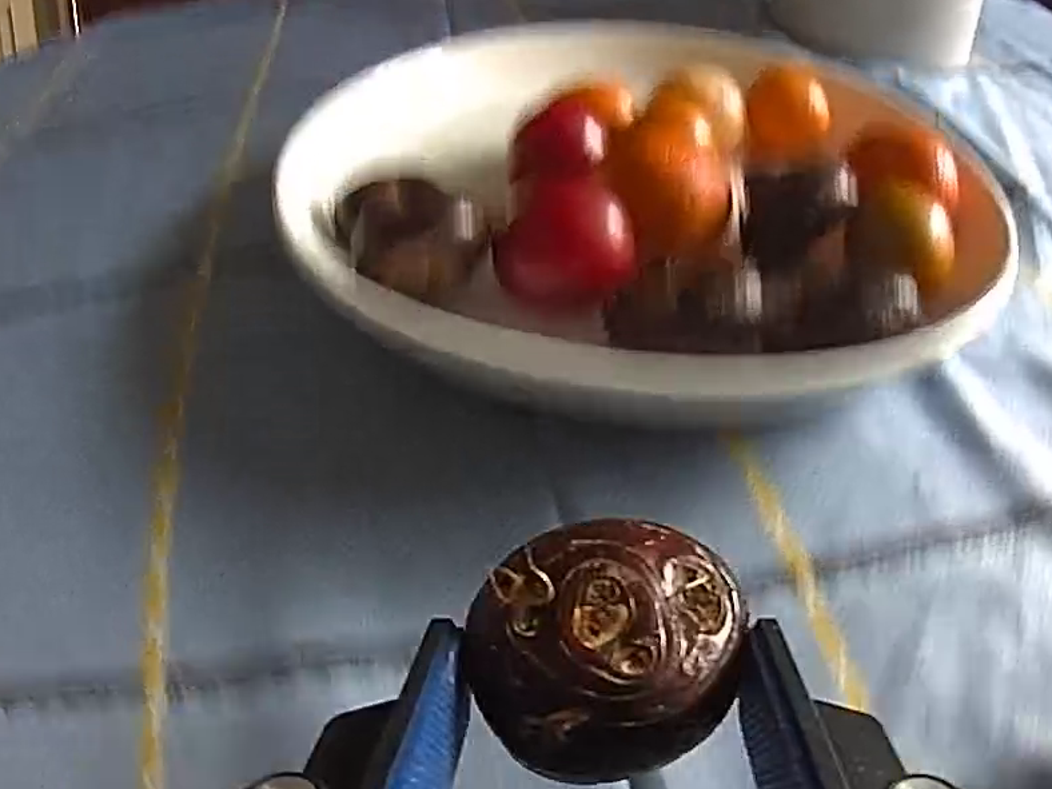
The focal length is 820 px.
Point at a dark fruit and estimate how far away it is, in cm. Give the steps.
Pixel: (609, 632)
Edge pixels: (463, 650), (740, 650)
Apparent span = 740 − 463 = 277 px
Actual span ≈ 3.9 cm
Distance = focal length × actual span ÷ apparent span = 820 × 3.9 ÷ 277 = 11.5 cm
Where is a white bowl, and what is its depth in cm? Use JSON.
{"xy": [438, 114], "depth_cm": 32.2}
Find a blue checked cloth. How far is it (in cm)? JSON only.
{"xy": [0, 450], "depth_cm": 20.8}
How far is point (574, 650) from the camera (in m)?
0.107
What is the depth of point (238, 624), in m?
0.178
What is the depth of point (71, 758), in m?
0.148
